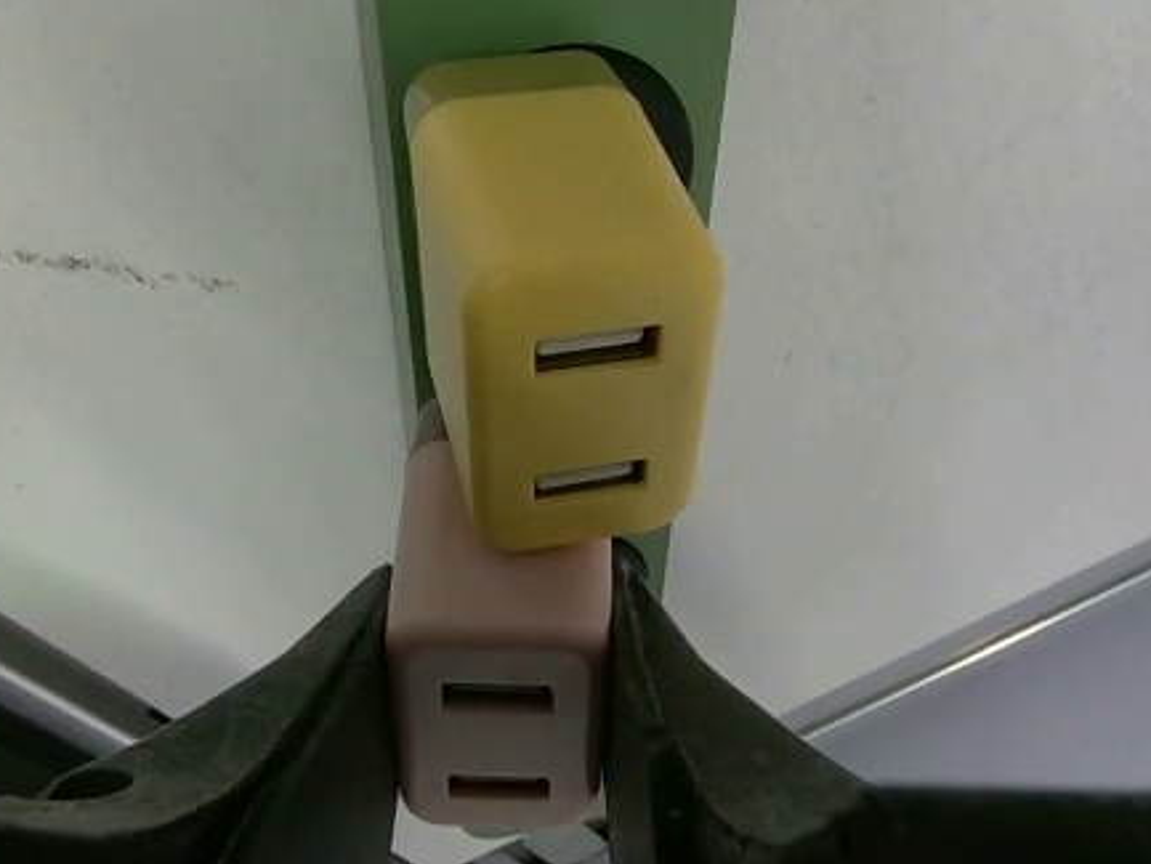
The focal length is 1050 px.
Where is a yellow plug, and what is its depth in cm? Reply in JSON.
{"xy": [572, 267], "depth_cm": 9.8}
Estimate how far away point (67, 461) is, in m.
0.193
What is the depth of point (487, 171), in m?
0.107
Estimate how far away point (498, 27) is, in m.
0.126
